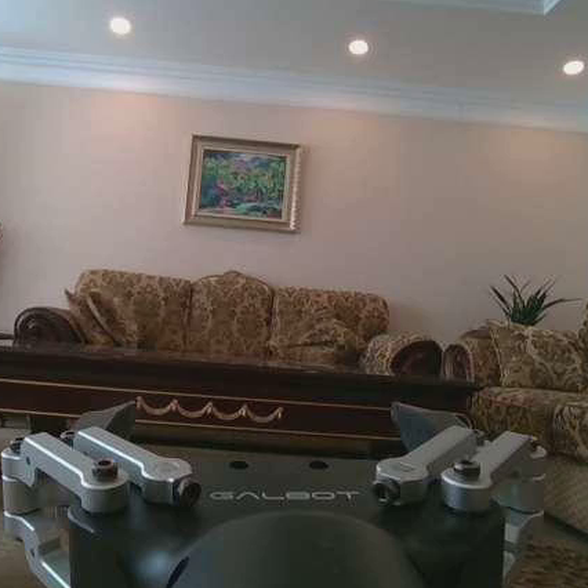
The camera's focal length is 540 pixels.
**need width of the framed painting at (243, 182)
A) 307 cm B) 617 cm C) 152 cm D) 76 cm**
D

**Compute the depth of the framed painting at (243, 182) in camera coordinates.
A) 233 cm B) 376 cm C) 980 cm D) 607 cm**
B

